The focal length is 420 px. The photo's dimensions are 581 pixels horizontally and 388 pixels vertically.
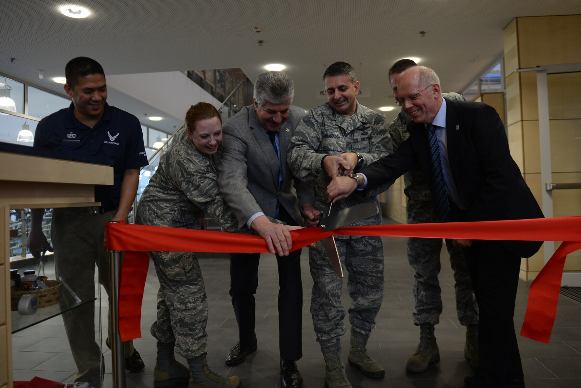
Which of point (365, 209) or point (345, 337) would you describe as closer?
point (365, 209)

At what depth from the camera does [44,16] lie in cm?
492

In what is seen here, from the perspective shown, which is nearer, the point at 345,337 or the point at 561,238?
the point at 561,238

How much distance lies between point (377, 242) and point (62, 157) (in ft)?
5.16

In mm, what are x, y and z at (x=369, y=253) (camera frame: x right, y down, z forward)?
(435, 323, 2269)

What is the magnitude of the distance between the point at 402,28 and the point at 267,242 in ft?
14.8

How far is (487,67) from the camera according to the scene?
724 cm

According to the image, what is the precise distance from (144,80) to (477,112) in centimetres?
893

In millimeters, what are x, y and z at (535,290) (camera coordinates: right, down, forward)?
(1039, 411, 1752)

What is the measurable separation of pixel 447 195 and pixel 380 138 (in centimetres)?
51

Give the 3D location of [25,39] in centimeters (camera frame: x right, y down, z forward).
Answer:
(-359, -210, 566)

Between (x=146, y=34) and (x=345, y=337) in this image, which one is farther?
(x=146, y=34)

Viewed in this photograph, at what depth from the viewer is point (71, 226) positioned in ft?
6.10

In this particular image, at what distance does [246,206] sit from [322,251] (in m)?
0.50

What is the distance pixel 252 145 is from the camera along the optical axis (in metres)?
2.28

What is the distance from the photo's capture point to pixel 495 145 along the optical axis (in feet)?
6.30

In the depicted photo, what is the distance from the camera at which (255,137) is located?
2.30 m

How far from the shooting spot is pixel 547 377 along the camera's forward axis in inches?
90.2

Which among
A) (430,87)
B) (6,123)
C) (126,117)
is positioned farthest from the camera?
(6,123)

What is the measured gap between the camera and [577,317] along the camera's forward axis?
3343mm

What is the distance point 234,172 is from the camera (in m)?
2.16

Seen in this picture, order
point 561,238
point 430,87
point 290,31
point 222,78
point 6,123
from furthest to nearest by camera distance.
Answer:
1. point 222,78
2. point 6,123
3. point 290,31
4. point 430,87
5. point 561,238

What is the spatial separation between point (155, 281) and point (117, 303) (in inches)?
145
